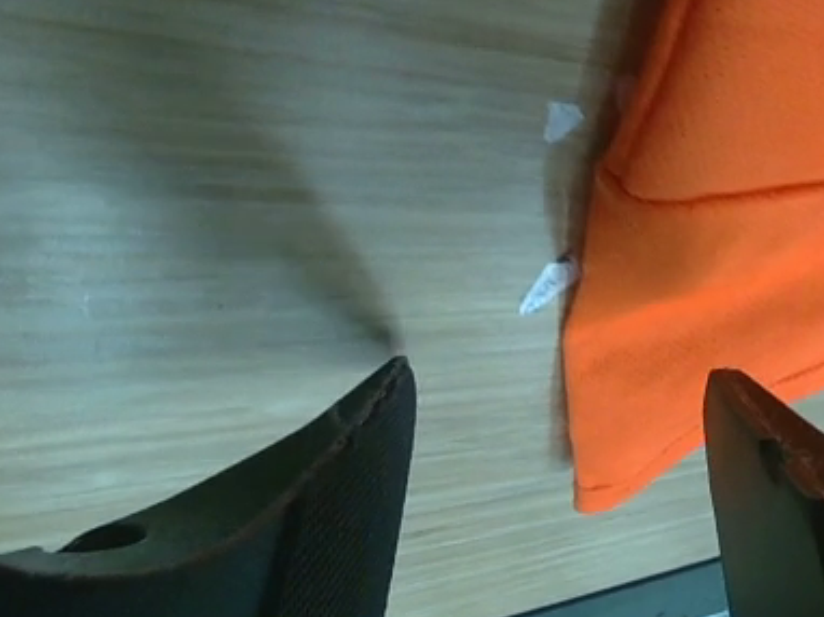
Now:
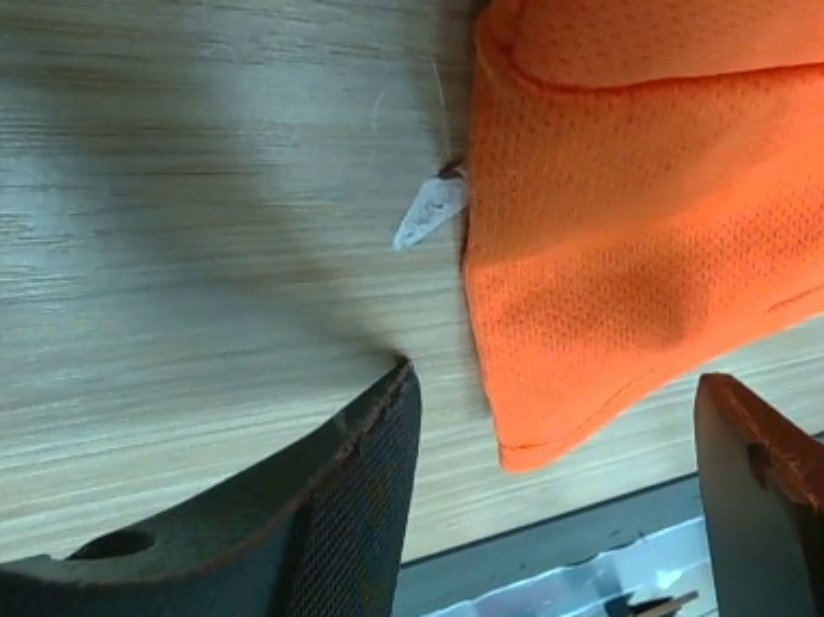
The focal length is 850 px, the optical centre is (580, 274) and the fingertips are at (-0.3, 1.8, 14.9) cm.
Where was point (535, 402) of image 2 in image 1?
[608, 445]
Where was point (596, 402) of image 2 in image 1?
[656, 448]
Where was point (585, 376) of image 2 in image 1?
[649, 423]
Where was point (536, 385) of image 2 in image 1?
[610, 429]
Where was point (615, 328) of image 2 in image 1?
[672, 382]
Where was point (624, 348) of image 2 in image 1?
[680, 398]
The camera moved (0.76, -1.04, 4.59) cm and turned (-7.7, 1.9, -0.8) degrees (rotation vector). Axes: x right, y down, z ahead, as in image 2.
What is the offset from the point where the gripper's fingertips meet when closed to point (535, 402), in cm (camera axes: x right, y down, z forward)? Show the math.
In image 1: (608, 445)
Lens distortion: small
Corrected for the turn = (608, 445) rotated by (7.7, -1.9, 0.8) degrees = (578, 329)
Disparity in y = 329 - 402 = -73 px
Pixels from centre = 329 - 274 = 55 px
Depth = (focal length * move down - pixels from centre * move ahead) / disparity = (850 * (-1.04) - 55 * 4.59) / (-73) = (-884 - 252.45) / (-73) = -1136.45 / (-73) = 15.6 cm
Right of the camera = (x - centre x) * depth / focal length = (535 - 580) * 15.6 / 850 = -0.8 cm
Down from the camera = (y - centre y) * depth / focal length = (402 - 274) * 15.6 / 850 = 2.3 cm
From the fingertips = (right, down, depth) - fingertips = (-0.8, 2.3, 15.6) - (-0.3, 1.8, 14.9) = (-0.5, 0.5, 0.7) cm
Is that point where the fingertips would close? yes
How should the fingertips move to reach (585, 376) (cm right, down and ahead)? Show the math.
In image 1: (649, 423)
Lens distortion: small
Corrected for the turn = (649, 423) rotated by (7.7, -1.9, 0.8) degrees = (619, 308)
Disparity in y = 308 - 376 = -68 px
Pixels from centre = 308 - 274 = 34 px
Depth = (focal length * move down - pixels from centre * move ahead) / disparity = (850 * (-1.04) - 34 * 4.59) / (-68) = (-884 - 156.06) / (-68) = -1040.06 / (-68) = 15.3 cm
Right of the camera = (x - centre x) * depth / focal length = (585 - 580) * 15.3 / 850 = 0.1 cm
Down from the camera = (y - centre y) * depth / focal length = (376 - 274) * 15.3 / 850 = 1.8 cm
From the fingertips = (right, down, depth) - fingertips = (0.1, 1.8, 15.3) - (-0.3, 1.8, 14.9) = (0.4, 0.0, 0.4) cm
Is that point where the fingertips would close? yes
